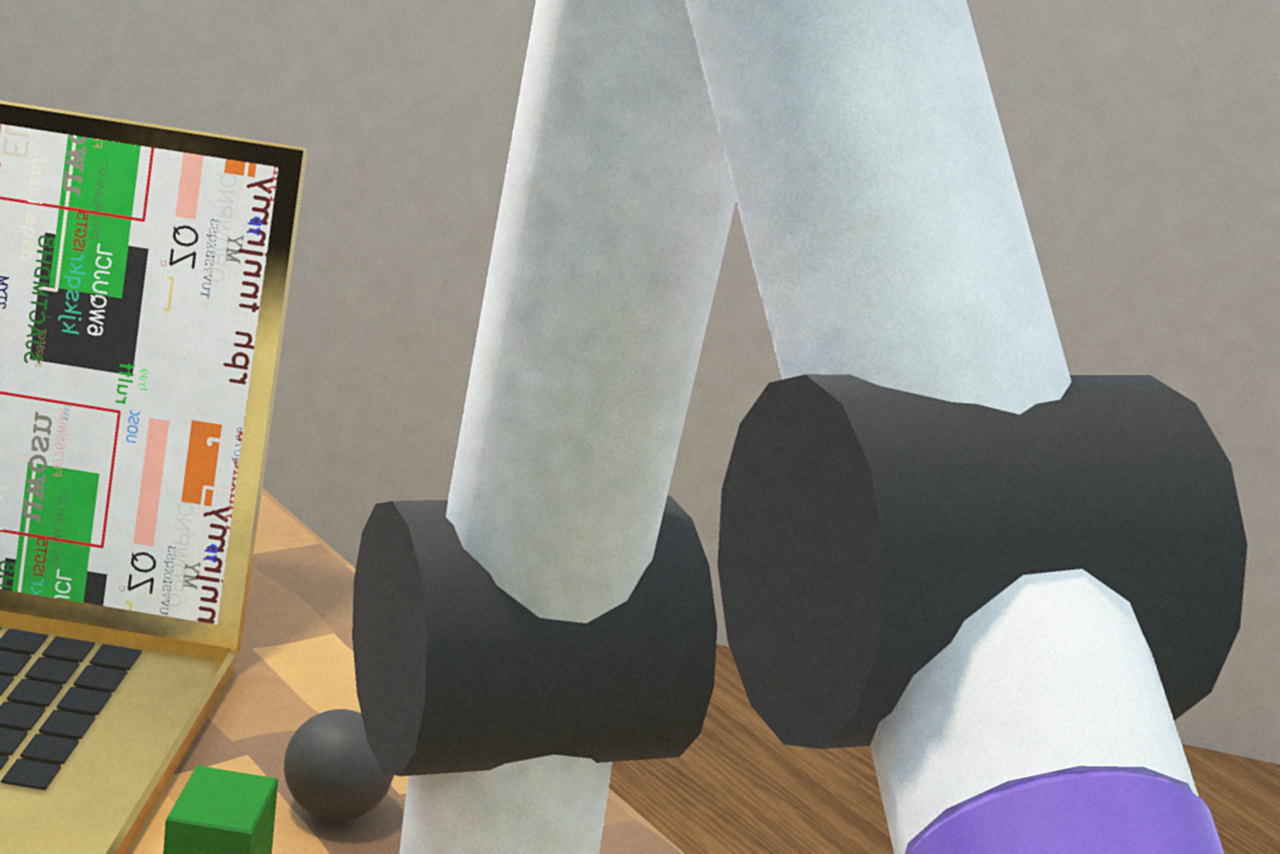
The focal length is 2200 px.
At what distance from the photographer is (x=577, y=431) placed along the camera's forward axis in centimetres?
57.4

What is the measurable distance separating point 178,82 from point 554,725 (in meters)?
2.48

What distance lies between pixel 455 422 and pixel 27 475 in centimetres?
215.4

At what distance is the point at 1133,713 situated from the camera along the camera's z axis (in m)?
0.42

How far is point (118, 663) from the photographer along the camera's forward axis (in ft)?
2.81

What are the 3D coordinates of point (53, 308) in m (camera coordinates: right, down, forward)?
(-0.232, -0.047, 0.870)

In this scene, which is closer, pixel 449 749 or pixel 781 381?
pixel 781 381

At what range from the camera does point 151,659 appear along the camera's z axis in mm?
864

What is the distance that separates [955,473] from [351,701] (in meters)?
0.49

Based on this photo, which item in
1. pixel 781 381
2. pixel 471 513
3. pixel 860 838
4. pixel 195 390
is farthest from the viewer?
pixel 860 838

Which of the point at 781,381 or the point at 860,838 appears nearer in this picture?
the point at 781,381

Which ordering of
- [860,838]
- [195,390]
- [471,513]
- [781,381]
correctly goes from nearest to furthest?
[781,381]
[471,513]
[195,390]
[860,838]

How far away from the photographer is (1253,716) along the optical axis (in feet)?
9.62

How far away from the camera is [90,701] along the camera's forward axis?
2.706ft

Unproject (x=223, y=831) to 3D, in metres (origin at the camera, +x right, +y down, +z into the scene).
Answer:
(-0.134, 0.130, 0.708)

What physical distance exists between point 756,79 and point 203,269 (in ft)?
1.45

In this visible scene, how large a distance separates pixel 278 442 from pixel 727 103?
105.14 inches

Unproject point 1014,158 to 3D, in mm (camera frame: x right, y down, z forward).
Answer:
(471, -337, 2761)

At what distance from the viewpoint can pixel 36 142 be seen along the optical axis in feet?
2.83

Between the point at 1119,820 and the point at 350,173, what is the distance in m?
2.62

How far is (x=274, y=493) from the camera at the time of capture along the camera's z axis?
3124 millimetres

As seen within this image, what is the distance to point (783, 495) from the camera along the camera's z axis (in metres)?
0.47
